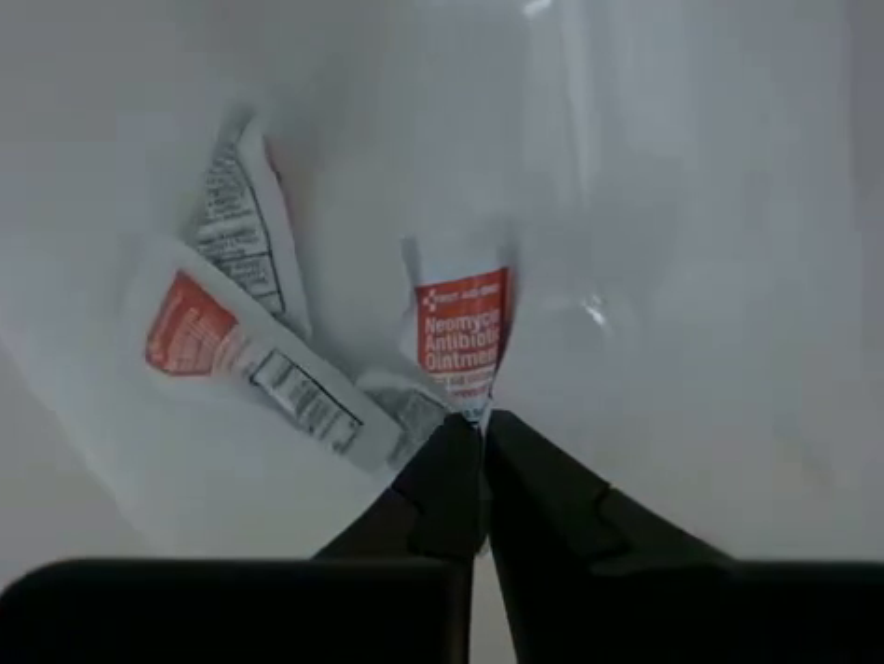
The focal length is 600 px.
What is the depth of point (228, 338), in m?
0.120
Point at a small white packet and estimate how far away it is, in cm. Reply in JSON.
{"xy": [209, 336], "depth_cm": 12.0}
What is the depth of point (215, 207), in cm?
11.4
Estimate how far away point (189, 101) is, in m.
0.110
